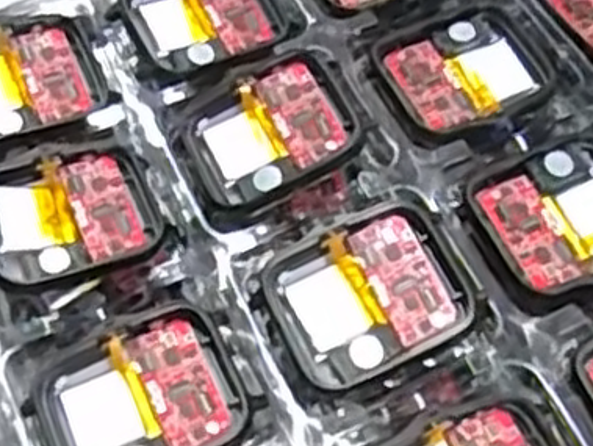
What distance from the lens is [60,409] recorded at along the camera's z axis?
235mm

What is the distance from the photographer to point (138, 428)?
9.09 inches

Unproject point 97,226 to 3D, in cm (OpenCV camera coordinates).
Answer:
(-5.0, 0.1, 25.6)

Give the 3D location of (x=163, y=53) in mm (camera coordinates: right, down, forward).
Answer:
(-37, -47, 284)

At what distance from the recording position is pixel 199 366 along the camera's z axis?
23.6cm

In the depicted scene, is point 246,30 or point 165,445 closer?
point 165,445

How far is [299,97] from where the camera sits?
27.0cm

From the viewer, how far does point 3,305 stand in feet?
0.802

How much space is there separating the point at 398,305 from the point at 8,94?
4.74 inches

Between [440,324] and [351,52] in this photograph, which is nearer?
[440,324]

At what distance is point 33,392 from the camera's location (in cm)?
23.7

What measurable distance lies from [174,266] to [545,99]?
0.108 metres

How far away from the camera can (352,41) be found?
0.286 metres

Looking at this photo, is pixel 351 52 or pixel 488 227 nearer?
pixel 488 227

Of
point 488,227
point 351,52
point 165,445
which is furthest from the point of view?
point 351,52

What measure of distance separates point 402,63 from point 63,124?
9.3 cm

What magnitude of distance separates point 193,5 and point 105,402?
0.392 feet

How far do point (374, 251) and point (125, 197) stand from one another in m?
0.067

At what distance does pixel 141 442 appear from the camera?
0.229 metres

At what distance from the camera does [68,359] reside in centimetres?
24.0

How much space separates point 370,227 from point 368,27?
0.228ft

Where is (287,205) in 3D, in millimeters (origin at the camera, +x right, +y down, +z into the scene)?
(-2, -4, 263)

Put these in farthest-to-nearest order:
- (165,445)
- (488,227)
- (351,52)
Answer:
(351,52), (488,227), (165,445)
